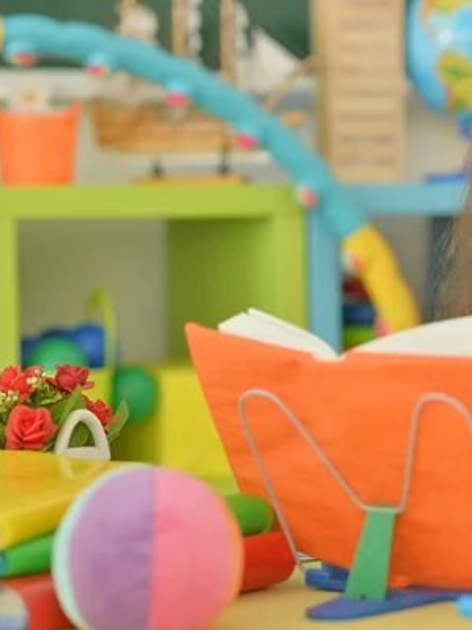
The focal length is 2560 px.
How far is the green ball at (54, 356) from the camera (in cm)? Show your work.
Endpoints: (27, 362), (86, 357)
Actual size ~ 7.2 cm
Apparent size = sqrt((86 - 27)**2 + (362 - 357)**2) = 59 px
Distance from the camera = focal length * actual size / apparent size = 2560 * 7.2 / 59 = 312.4 cm
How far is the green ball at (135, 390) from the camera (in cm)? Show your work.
Endpoints: (135, 365), (135, 422)
Actual size ~ 7.3 cm
Apparent size = 422 - 365 = 57 px
Distance from the camera = focal length * actual size / apparent size = 2560 * 7.3 / 57 = 327.9 cm
